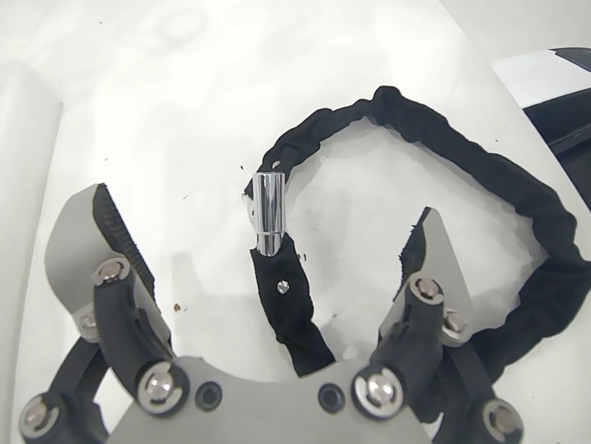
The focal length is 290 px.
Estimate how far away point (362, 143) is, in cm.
21.7
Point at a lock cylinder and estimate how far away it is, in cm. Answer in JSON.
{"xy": [267, 219], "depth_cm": 16.3}
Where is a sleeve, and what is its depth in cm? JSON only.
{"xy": [506, 184], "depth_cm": 17.7}
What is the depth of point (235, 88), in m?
0.249
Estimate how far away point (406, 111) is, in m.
0.201
